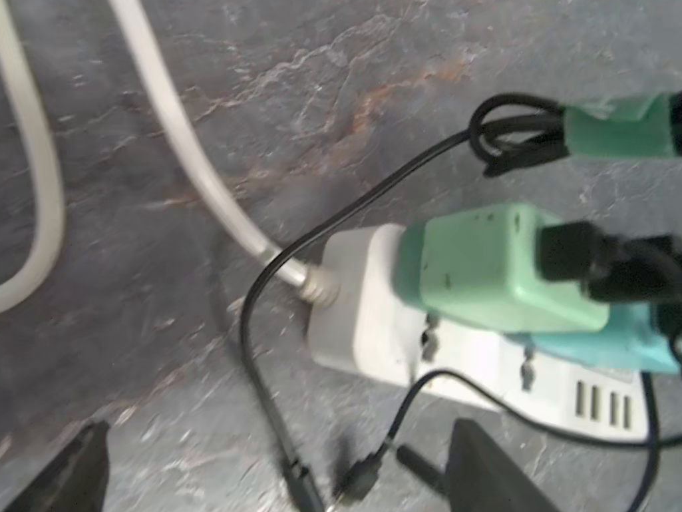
Q1. From the camera's view, is it untrue that the teal charger @ <599, 347> is not to the left of the white power strip @ <362, 319>? Answer in JSON.
A1. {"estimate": "no"}

Q2. For someone behind the camera facing the same way, is the green charger @ <495, 265> on their left-hand side? Answer in JSON.
A2. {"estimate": "no"}

Q3. In the camera's view, which way would the white power strip @ <362, 319> need to slide to line up with the green charger @ <495, 265>: right or left? Answer in JSON.
A3. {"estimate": "right"}

